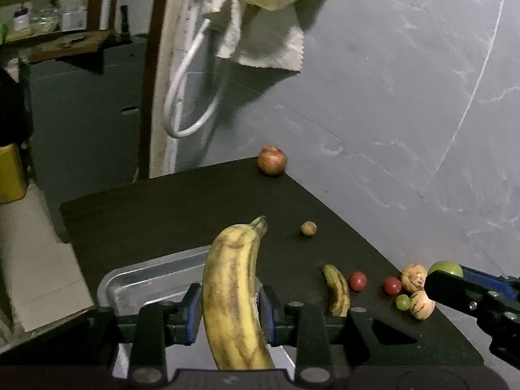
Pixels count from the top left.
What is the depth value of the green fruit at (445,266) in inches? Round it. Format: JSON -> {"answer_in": 5}
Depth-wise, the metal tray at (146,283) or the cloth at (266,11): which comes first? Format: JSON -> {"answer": "metal tray"}
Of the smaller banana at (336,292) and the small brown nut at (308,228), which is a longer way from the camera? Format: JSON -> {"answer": "small brown nut"}
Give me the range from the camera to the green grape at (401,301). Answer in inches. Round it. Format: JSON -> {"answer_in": 16}
